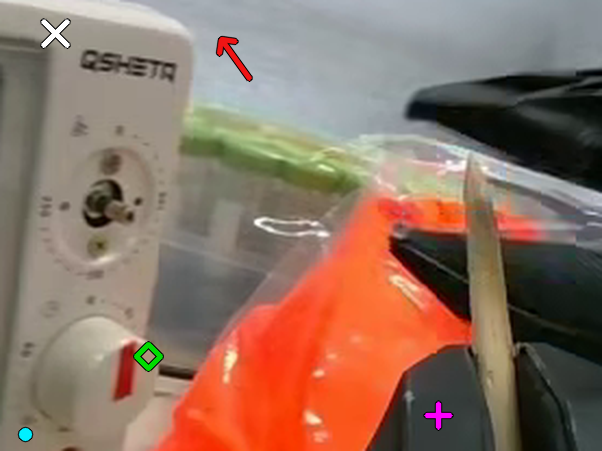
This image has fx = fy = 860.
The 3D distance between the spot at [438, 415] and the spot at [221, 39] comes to 26.1 inches.
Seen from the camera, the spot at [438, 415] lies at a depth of 2.9 inches.
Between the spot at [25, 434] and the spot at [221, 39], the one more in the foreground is the spot at [25, 434].
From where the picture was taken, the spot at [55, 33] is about 9.5 inches away.
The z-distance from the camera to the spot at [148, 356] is 10.9 inches.
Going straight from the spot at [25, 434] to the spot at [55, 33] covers 4.8 inches.
